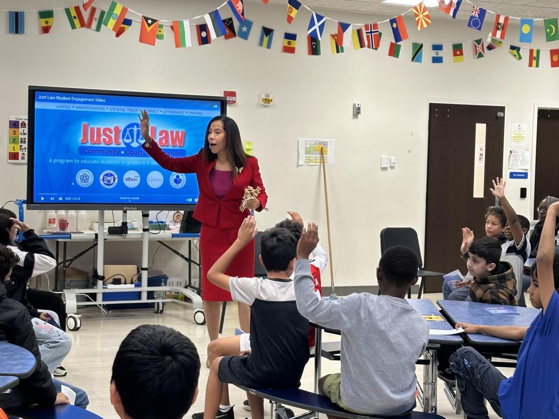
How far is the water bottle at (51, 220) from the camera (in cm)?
592.2
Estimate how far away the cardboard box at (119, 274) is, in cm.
606.6
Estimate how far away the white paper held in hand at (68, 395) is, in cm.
267.4
